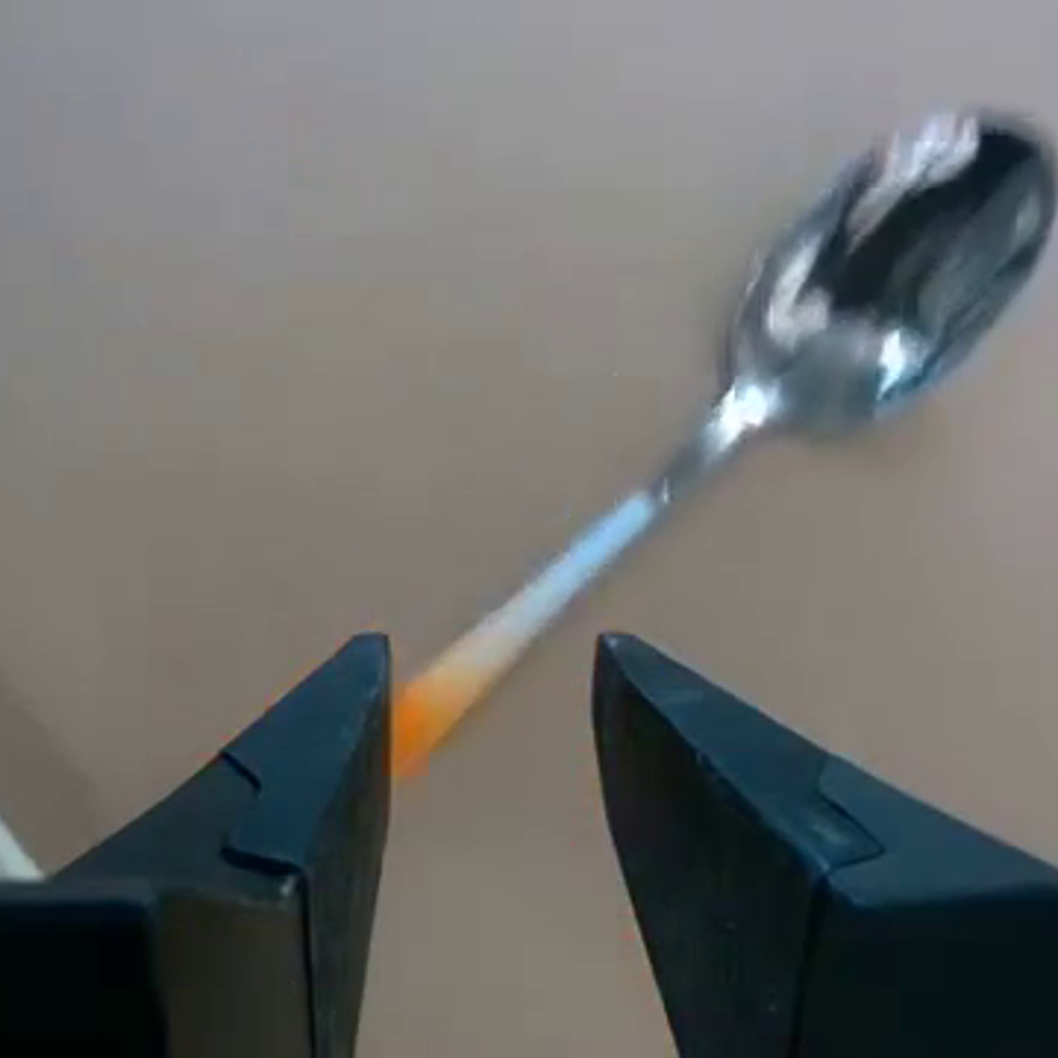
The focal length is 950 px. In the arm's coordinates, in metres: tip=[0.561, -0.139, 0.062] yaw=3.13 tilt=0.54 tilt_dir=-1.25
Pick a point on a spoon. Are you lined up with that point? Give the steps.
Spoon: pixel (894, 268)
Spot straight below the gripper: (556, 683)
Offset right in the image ≈ 0.059 m
Offset up in the image ≈ 0.070 m
Image right, in the arm's axes = (cos(yaw), sin(yaw)) = (cos(3.13), sin(3.13)) = (-1.000, 0.012)
Image up, in the arm's axes = (-sin(yaw), cos(yaw)) = (-0.012, -1.000)
Move = offset right × image right + offset up × image up = 0.059 × (-1.000, 0.012) + 0.070 × (-0.012, -1.000) = (-0.060, -0.069) m
New position = tip + move = (0.561, -0.139) + (-0.060, -0.069) = (0.501, -0.208) m
Length of the move = √((-0.060)² + (-0.069)²) = 0.091 m
Lined up (within 0.02 m)? 0.091 ≥ 0.02, so no
